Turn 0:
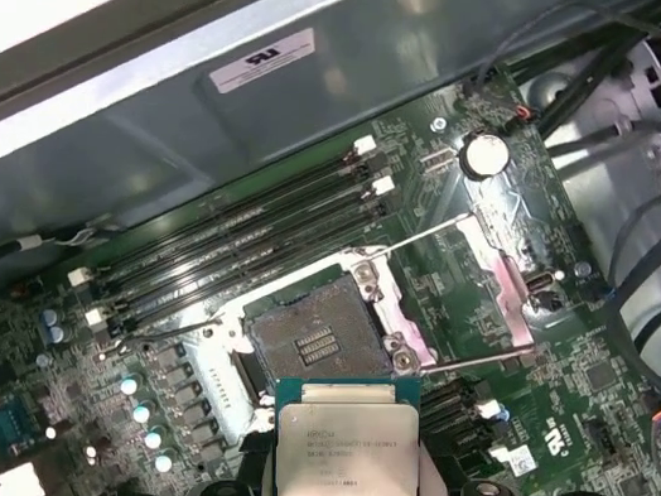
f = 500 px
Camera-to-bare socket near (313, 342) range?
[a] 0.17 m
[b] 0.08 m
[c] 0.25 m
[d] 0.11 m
c
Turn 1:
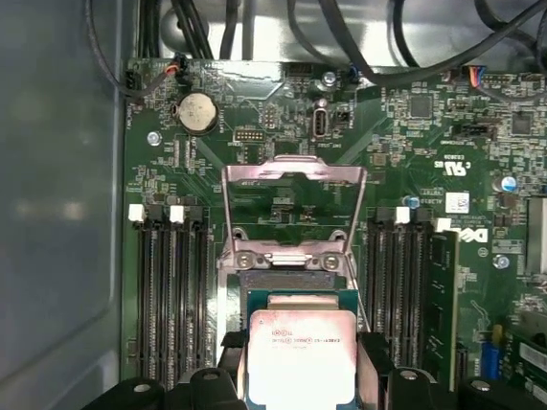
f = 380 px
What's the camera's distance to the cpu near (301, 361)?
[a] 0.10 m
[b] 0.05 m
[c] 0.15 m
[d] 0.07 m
c
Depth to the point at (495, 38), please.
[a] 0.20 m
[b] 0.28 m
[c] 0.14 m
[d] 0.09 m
a
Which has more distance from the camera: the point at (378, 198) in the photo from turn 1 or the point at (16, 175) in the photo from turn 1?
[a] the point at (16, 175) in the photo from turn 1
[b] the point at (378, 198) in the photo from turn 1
b
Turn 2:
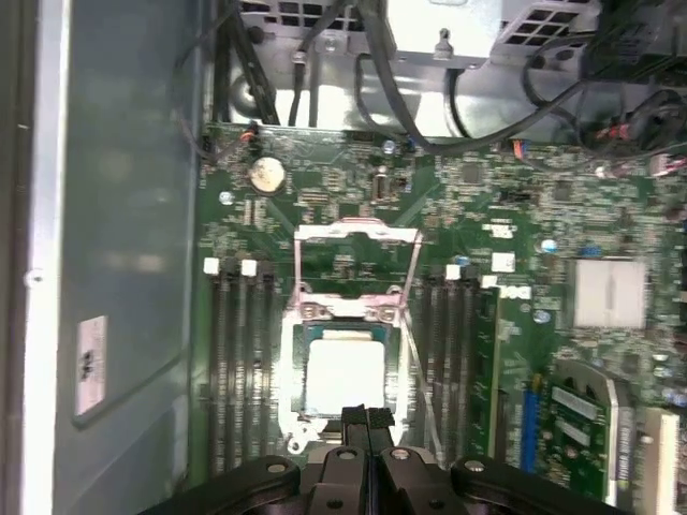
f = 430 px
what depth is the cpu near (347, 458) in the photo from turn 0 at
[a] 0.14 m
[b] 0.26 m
a
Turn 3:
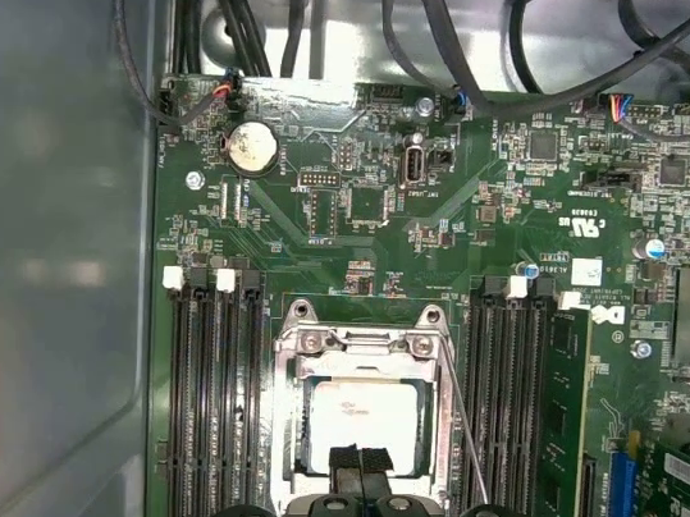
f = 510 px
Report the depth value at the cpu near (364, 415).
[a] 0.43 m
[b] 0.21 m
b
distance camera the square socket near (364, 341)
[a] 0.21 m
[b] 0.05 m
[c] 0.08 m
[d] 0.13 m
a
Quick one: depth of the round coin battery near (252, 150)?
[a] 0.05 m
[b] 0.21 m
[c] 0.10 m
b
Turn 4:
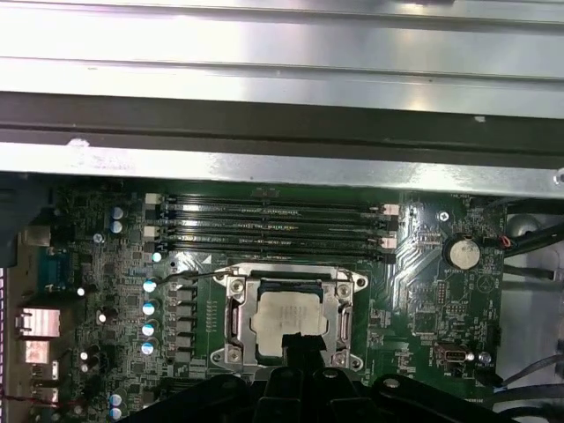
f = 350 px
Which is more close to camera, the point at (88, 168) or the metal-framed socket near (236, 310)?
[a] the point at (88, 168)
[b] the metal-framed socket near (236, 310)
a
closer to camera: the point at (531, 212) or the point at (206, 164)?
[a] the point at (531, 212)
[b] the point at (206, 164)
b
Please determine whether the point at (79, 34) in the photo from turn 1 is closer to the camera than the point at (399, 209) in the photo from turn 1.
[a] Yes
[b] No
a
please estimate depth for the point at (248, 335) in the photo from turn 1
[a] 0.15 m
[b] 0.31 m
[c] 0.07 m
a
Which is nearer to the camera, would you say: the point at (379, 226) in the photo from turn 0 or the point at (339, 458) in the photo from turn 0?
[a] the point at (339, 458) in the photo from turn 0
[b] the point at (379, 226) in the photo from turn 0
a
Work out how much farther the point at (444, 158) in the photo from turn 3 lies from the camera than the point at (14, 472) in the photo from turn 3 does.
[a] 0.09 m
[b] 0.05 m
a
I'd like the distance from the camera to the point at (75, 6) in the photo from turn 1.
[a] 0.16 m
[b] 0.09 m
a
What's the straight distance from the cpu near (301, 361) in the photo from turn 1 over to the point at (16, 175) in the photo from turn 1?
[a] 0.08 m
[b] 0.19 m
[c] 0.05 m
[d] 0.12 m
d
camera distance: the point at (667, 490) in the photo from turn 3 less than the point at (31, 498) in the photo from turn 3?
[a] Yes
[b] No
b
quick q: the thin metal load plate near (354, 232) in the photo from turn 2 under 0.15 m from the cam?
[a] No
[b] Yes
a
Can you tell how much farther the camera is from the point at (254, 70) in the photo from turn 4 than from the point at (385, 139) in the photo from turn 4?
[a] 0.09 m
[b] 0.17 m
b
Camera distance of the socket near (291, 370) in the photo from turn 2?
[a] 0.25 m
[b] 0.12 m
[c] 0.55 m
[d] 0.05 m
a
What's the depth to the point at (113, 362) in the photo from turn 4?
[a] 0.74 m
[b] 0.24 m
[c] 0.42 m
b
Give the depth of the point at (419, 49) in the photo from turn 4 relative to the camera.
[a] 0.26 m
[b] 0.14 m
a
